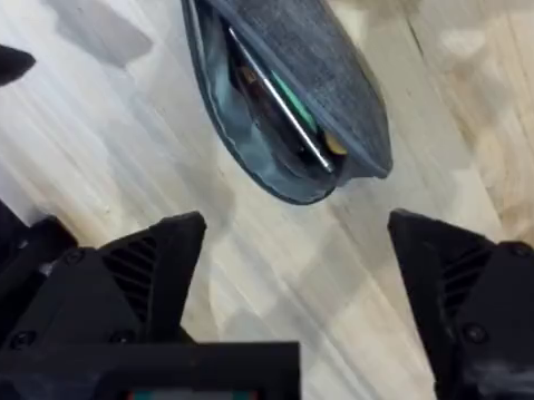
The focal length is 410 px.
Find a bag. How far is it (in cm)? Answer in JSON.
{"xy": [252, 31], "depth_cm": 25.1}
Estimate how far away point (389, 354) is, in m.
0.483
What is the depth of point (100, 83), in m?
0.371
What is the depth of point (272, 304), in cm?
46.9
